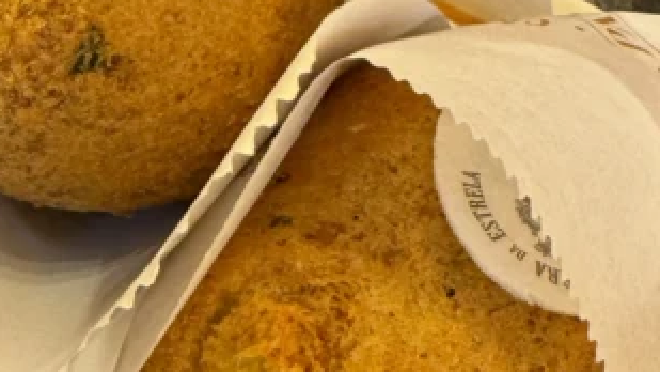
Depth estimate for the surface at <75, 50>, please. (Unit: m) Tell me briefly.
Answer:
It's roughly 0.288 m from the lens.
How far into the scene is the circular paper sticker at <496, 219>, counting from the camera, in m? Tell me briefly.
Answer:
Roughly 0.285 m.
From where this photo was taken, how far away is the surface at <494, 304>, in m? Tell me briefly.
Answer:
It's roughly 0.284 m from the lens.
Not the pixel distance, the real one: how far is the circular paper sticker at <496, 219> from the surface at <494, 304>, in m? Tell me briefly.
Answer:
Somewhere around 0.012 m.
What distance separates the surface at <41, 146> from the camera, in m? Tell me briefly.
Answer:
Approximately 0.296 m.
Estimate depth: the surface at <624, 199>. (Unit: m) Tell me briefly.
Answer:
The surface at <624, 199> sits about 0.282 m away.
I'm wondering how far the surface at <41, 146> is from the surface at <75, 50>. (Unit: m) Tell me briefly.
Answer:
Straight line: 0.016 m.
